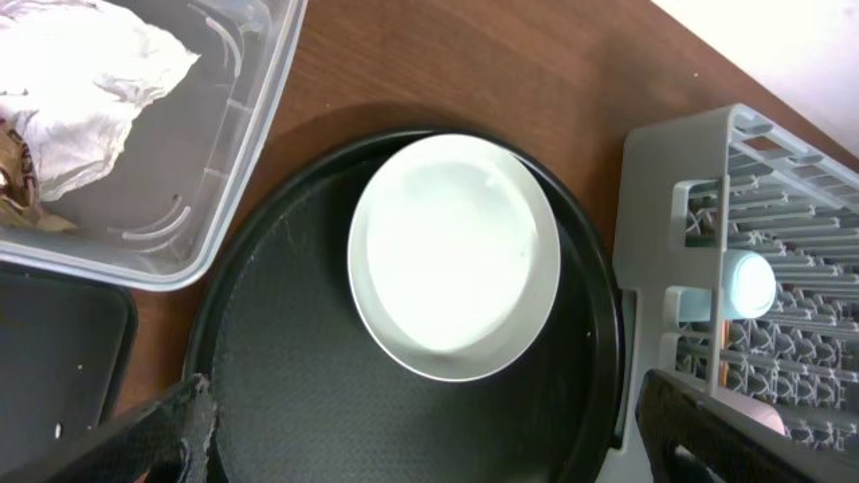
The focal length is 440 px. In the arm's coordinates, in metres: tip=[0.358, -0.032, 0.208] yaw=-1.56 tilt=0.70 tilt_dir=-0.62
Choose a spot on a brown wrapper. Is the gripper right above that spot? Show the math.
Brown wrapper: pixel (22, 212)
Going straight down, the gripper lands at: (283, 318)
Gap right in the image ~ -0.125 m
Gap up in the image ~ 0.055 m
Image right, in the arm's axes = (cos(yaw), sin(yaw)) = (cos(-1.56), sin(-1.56)) = (0.011, -1.000)
Image up, in the arm's axes = (-sin(yaw), cos(yaw)) = (1.000, 0.011)
Move = gap right * image right + gap up * image up = -0.125 * (0.011, -1.000) + 0.055 * (1.000, 0.011) = (0.054, 0.126) m
New position = tip + move = (0.358, -0.032) + (0.054, 0.126) = (0.412, 0.094) m
Distance to move = sqrt(0.054**2 + 0.126**2) = 0.137 m
Lined up (within 0.02 m)? 0.137 >= 0.02, so no
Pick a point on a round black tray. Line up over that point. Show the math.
Round black tray: pixel (332, 416)
Going straight down, the gripper lands at: (283, 318)
Gap right in the image ~ 0.034 m
Gap up in the image ~ -0.068 m
Image right, in the arm's axes = (cos(yaw), sin(yaw)) = (cos(-1.56), sin(-1.56)) = (0.011, -1.000)
Image up, in the arm's axes = (-sin(yaw), cos(yaw)) = (1.000, 0.011)
Move = gap right * image right + gap up * image up = 0.034 * (0.011, -1.000) + (-0.068) * (1.000, 0.011) = (-0.068, -0.035) m
New position = tip + move = (0.358, -0.032) + (-0.068, -0.035) = (0.290, -0.067) m
Distance to move = sqrt((-0.068)**2 + (-0.035)**2) = 0.076 m
Lined up to begin with (within 0.02 m)? 0.076 >= 0.02, so no
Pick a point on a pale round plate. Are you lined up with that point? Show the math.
Pale round plate: pixel (454, 247)
Going straight down, the gripper lands at: (283, 318)
Gap right in the image ~ 0.130 m
Gap up in the image ~ 0.054 m
Image right, in the arm's axes = (cos(yaw), sin(yaw)) = (cos(-1.56), sin(-1.56)) = (0.011, -1.000)
Image up, in the arm's axes = (-sin(yaw), cos(yaw)) = (1.000, 0.011)
Move = gap right * image right + gap up * image up = 0.130 * (0.011, -1.000) + 0.054 * (1.000, 0.011) = (0.055, -0.129) m
New position = tip + move = (0.358, -0.032) + (0.055, -0.129) = (0.413, -0.161) m
Distance to move = sqrt(0.055**2 + (-0.129)**2) = 0.140 m
Lined up (within 0.02 m)? 0.140 >= 0.02, so no
